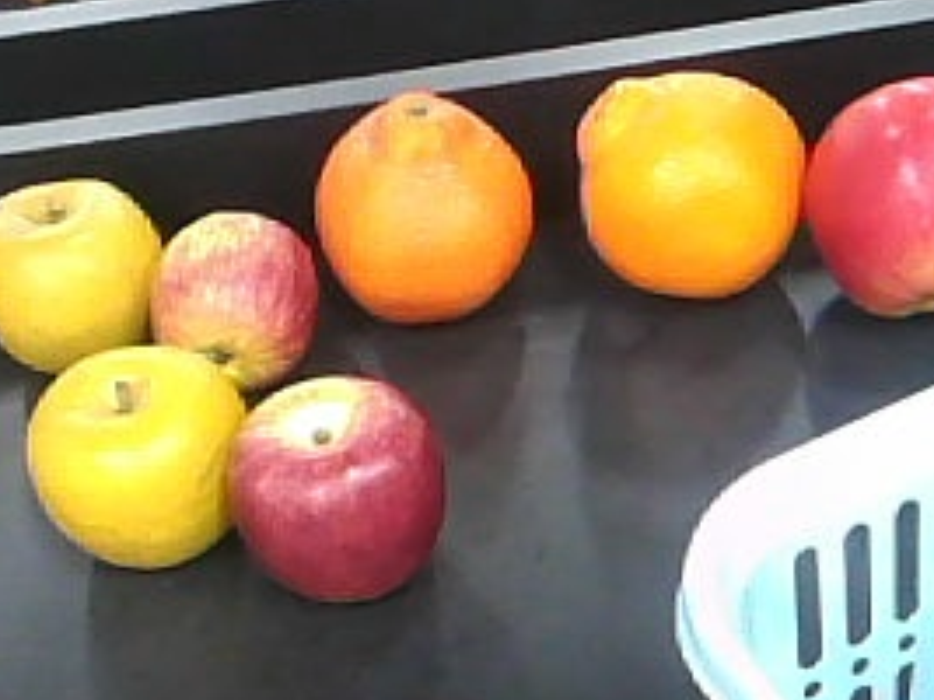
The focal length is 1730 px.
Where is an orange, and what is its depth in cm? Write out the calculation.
Location: (694, 159)
Edges: (690, 71), (690, 295)
Size in pixels = 295 − 71 = 224 px
Actual size ≈ 8.9 cm
Distance from the camera = focal length × actual size / size in pixels = 1730 × 8.9 / 224 = 68.7 cm
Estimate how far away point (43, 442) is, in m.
0.62
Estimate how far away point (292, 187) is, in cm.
77.2
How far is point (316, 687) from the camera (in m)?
0.60
